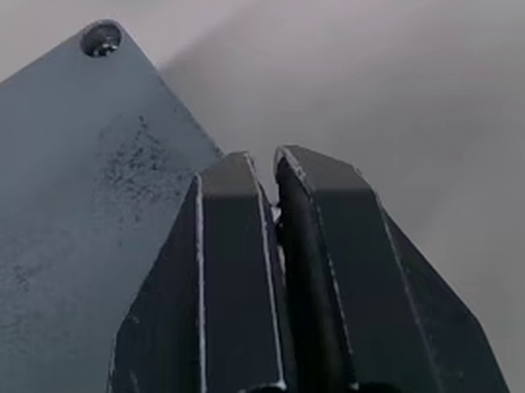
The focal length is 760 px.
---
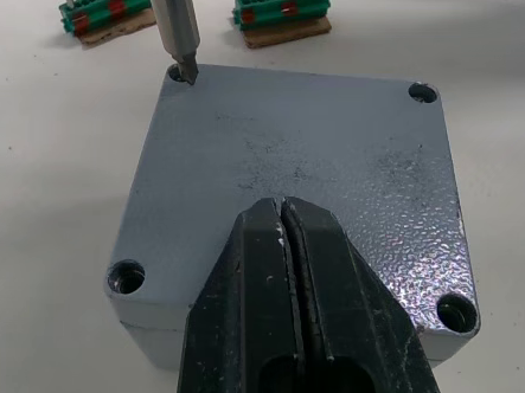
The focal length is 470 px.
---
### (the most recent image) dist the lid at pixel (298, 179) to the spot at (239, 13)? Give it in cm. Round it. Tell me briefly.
That's roughly 13 centimetres.

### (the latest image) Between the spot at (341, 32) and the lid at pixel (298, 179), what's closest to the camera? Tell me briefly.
Looks like the lid at pixel (298, 179).

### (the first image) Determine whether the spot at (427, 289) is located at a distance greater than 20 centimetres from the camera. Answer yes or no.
No

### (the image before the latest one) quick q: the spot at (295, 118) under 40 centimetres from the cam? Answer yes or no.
Yes

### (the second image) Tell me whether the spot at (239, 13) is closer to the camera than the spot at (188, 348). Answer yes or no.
No

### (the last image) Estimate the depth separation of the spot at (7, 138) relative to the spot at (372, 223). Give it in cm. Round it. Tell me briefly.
by 8 centimetres

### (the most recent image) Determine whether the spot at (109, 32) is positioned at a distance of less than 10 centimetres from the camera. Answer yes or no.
No

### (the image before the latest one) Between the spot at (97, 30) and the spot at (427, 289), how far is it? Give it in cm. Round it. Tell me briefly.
Roughly 9 centimetres in a straight line.

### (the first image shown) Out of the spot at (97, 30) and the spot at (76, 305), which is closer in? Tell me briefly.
The spot at (76, 305).

